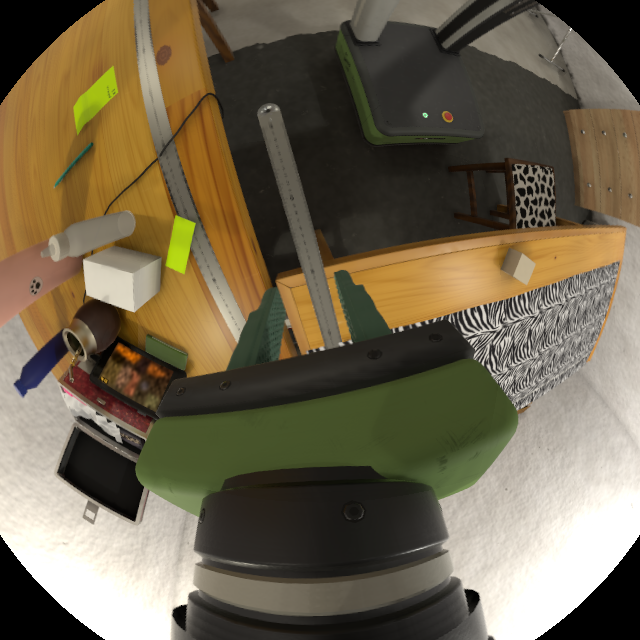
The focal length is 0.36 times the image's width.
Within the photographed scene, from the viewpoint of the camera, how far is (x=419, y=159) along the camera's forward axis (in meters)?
0.82

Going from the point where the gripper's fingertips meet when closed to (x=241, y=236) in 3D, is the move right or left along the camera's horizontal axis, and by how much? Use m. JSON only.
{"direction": "left", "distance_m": 0.087}

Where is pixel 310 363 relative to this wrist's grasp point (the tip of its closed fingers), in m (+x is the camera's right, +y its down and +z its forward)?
(0.006, 0.036, -0.111)

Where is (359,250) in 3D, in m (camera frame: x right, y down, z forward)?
(0.185, -0.325, 1.043)

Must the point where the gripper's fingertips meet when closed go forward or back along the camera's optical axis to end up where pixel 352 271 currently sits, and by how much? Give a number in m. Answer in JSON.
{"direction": "forward", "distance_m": 0.122}

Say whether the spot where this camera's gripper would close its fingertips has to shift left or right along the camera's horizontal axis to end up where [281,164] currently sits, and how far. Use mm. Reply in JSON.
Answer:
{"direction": "left", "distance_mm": 37}

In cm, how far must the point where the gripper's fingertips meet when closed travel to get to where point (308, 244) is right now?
12.5

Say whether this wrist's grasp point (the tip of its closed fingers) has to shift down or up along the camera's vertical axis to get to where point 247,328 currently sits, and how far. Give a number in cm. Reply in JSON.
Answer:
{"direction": "down", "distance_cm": 2.7}

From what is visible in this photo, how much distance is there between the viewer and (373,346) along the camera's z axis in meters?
0.07

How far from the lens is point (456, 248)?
0.964ft

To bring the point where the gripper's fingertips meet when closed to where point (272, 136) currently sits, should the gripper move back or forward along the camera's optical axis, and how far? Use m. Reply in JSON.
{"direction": "forward", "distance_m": 0.029}

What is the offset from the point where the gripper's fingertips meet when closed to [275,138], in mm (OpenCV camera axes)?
(-44, -195, 31)

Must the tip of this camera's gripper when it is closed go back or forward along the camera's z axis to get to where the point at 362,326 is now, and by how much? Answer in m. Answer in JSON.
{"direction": "back", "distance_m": 0.082}

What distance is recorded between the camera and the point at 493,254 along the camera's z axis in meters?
0.30

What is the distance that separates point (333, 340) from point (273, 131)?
306 millimetres

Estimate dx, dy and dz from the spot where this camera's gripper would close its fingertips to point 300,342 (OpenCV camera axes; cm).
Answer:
(-2.1, 5.7, 17.4)

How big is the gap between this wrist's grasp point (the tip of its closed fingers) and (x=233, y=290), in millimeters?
154

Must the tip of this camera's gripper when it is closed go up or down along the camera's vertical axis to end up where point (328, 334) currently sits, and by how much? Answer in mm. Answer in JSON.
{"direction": "down", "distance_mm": 44}
